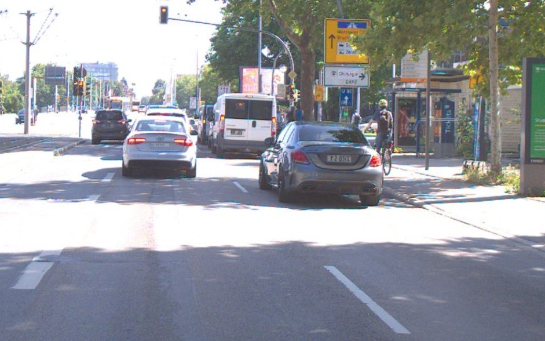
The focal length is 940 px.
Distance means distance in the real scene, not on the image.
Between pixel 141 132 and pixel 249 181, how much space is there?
276 centimetres

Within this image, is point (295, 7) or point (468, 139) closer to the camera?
point (468, 139)

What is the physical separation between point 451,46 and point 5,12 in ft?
137

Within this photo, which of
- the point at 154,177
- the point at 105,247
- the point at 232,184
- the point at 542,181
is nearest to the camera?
the point at 105,247

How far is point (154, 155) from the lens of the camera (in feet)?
70.6

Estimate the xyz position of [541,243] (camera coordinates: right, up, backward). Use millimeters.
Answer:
(3462, -890, -12549)

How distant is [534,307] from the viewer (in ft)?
26.6

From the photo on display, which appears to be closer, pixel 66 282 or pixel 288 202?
pixel 66 282

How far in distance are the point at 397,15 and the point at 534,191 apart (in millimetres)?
5639

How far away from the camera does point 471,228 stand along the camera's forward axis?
14.2m

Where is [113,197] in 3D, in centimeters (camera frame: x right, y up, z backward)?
(-285, -47, -1666)

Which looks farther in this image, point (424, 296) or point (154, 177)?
point (154, 177)

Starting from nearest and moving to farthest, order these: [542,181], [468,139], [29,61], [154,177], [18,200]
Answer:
[18,200] → [542,181] → [154,177] → [468,139] → [29,61]

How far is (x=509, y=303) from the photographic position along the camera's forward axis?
8.32 m

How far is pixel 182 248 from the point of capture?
1062cm

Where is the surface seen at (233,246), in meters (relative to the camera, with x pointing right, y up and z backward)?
(-0.46, -0.84, -10.97)

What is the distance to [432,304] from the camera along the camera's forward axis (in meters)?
8.19

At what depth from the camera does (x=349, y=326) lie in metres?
7.08

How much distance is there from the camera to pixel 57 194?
17.3 meters

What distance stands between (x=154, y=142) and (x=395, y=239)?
34.1ft

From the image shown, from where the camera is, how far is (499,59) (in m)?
21.6

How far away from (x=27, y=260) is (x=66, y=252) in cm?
65

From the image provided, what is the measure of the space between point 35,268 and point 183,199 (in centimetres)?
749
